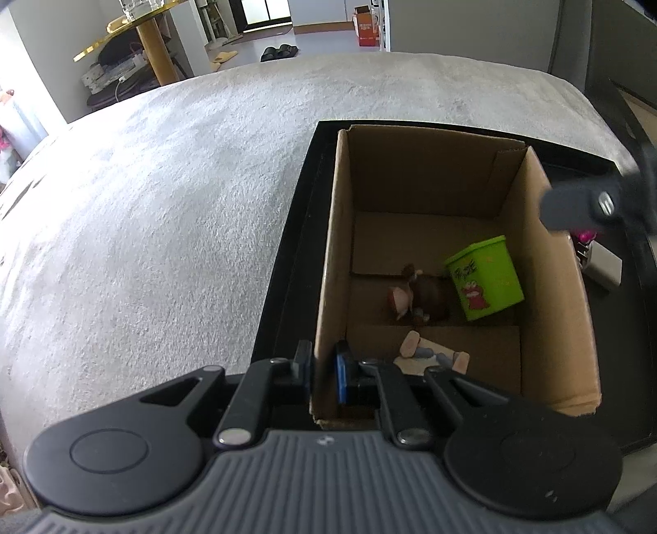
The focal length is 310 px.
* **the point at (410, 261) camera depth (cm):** 24.3
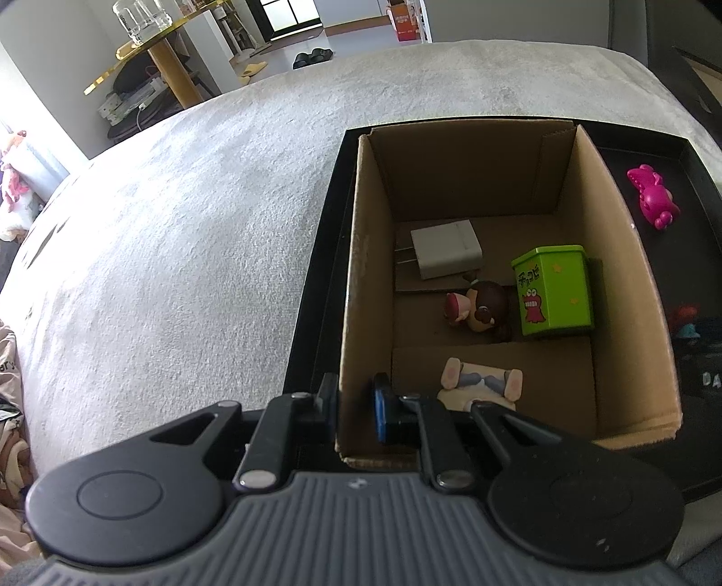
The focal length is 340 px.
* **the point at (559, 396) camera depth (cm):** 17.3
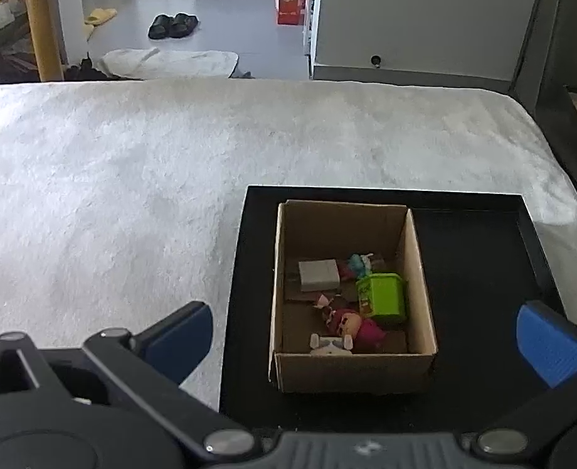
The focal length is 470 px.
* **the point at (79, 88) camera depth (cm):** 92.9
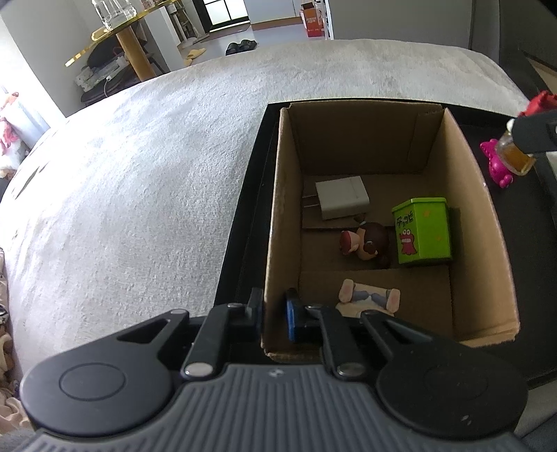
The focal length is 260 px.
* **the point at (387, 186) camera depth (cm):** 24.2
